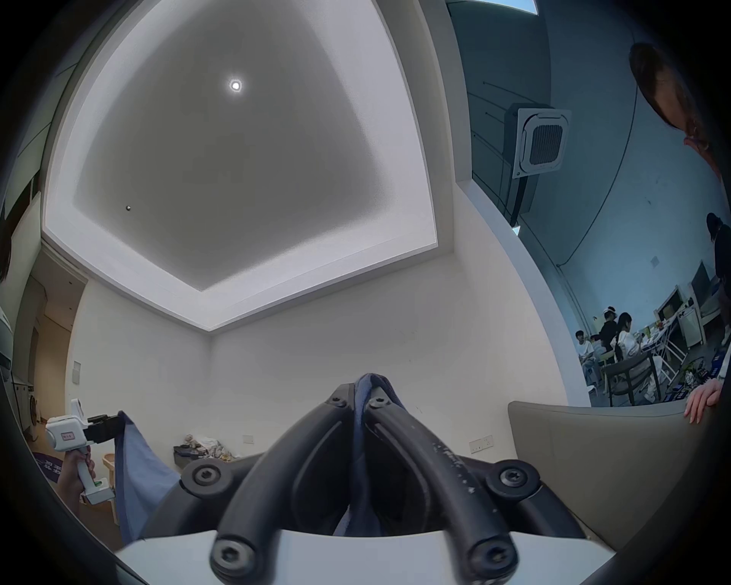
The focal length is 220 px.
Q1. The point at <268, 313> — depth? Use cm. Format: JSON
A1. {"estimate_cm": 225}

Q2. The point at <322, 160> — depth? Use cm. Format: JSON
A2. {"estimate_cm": 125}

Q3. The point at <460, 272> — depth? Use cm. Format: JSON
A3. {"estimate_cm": 177}

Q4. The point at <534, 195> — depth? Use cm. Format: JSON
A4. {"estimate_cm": 472}

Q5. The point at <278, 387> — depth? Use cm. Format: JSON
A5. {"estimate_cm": 189}

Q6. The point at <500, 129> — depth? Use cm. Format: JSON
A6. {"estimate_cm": 208}

